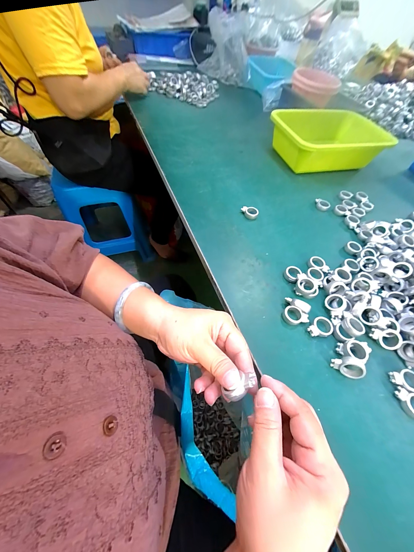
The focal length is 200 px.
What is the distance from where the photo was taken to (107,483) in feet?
0.464

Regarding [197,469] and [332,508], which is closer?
[332,508]

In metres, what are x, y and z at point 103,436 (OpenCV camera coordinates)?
(-0.079, 0.122, 0.154)

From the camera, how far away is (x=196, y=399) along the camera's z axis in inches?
30.03

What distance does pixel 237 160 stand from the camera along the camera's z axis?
1.732 ft

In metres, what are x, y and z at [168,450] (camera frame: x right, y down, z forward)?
(-0.052, 0.230, 0.268)

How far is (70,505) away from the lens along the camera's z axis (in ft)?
0.410

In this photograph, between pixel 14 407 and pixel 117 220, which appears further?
pixel 117 220

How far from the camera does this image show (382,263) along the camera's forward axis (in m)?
0.328

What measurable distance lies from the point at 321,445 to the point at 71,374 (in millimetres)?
189

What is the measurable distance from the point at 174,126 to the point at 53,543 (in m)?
0.744

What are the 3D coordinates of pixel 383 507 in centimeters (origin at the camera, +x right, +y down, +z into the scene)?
(16.5, 21.6, 18.9)

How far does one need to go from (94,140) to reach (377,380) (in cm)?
83.4

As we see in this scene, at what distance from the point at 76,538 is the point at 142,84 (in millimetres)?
863

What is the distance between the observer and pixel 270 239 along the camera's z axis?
0.369 meters

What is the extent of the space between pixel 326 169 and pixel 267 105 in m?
0.450

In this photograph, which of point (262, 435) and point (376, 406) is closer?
point (262, 435)

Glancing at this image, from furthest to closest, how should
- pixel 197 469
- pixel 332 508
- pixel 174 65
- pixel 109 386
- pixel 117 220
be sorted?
pixel 117 220
pixel 174 65
pixel 197 469
pixel 109 386
pixel 332 508

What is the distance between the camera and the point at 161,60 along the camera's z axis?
0.799m

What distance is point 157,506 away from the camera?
0.170 m

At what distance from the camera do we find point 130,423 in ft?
0.564

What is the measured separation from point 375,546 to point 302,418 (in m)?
0.149

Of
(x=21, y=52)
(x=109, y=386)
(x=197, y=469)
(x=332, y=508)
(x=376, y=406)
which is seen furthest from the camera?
(x=21, y=52)
